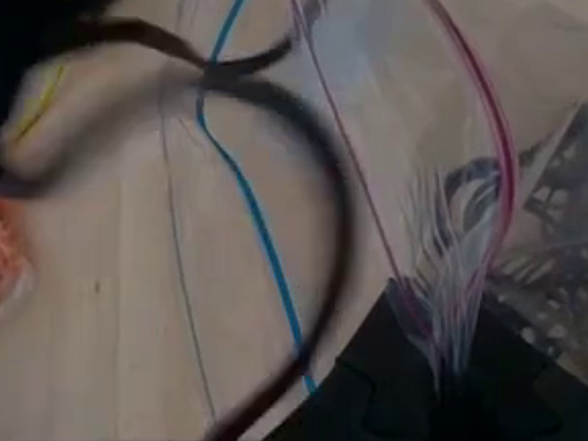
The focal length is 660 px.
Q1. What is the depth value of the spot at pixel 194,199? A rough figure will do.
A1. 32 cm or so.

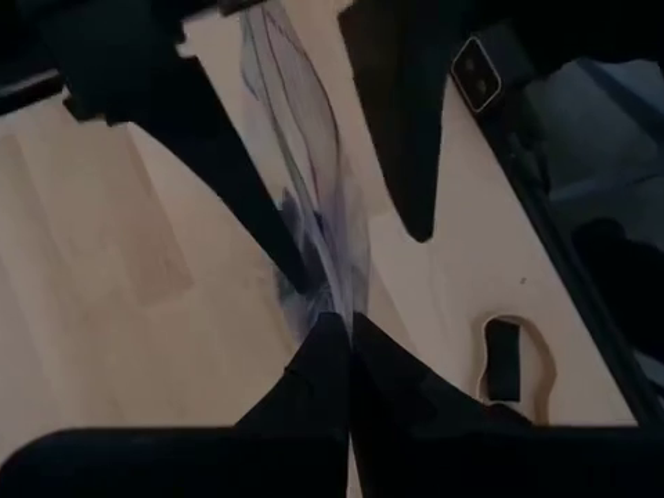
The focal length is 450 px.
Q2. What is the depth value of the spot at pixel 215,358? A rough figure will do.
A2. 32 cm or so.

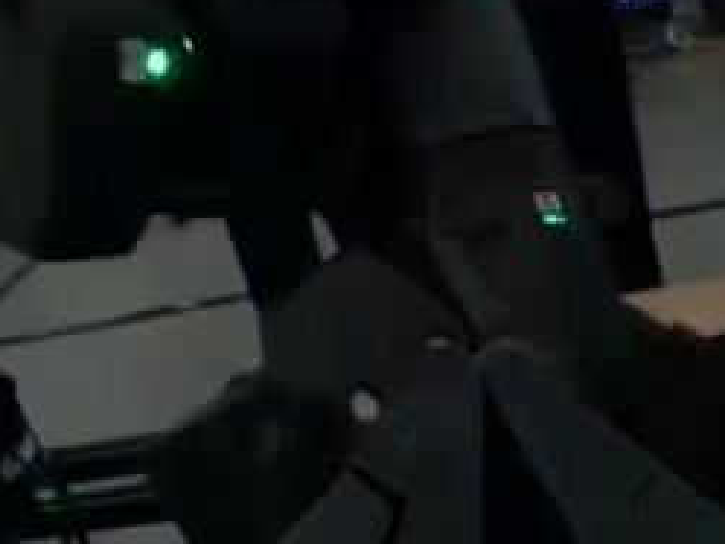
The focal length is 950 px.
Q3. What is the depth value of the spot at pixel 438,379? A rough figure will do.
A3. 10 cm or so.

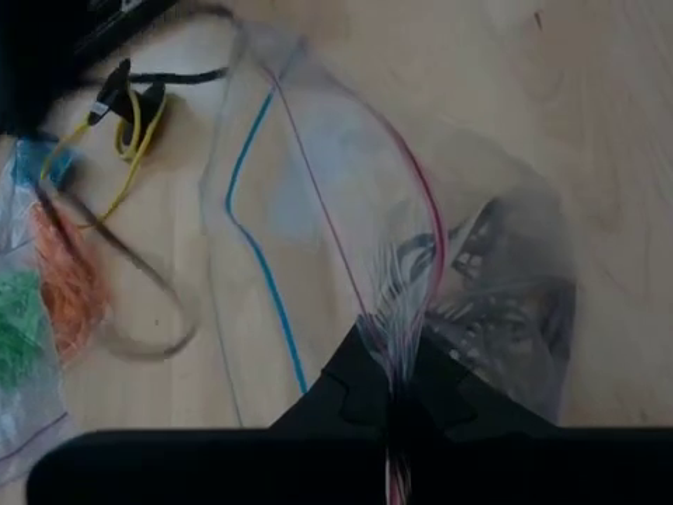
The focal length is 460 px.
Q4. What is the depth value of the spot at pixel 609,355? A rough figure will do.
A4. 18 cm or so.

